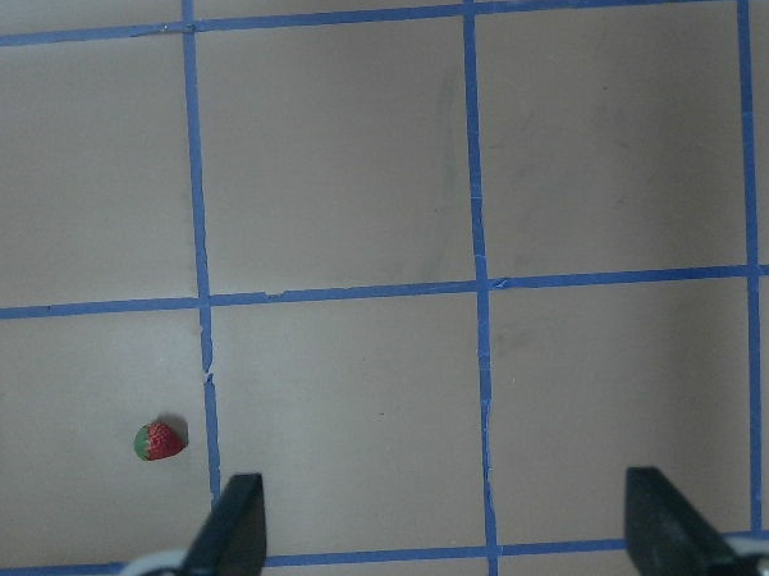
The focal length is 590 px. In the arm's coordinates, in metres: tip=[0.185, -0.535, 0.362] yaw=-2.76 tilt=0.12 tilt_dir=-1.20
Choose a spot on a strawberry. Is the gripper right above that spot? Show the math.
Strawberry: pixel (156, 442)
Going straight down, the gripper lands at: (415, 345)
Gap right in the image: about -0.220 m
Gap up in the image: about -0.076 m
Image right, in the arm's axes = (cos(yaw), sin(yaw)) = (cos(-2.76), sin(-2.76)) = (-0.928, -0.372)
Image up, in the arm's axes = (-sin(yaw), cos(yaw)) = (0.372, -0.928)
Move = gap right * image right + gap up * image up = -0.220 * (-0.928, -0.372) + (-0.076) * (0.372, -0.928) = (0.176, 0.152) m
New position = tip + move = (0.185, -0.535) + (0.176, 0.152) = (0.361, -0.383) m
Distance to move = sqrt(0.176^2 + 0.152^2) = 0.233 m
Lined up (within 0.02 m)? 0.233 >= 0.02, so no
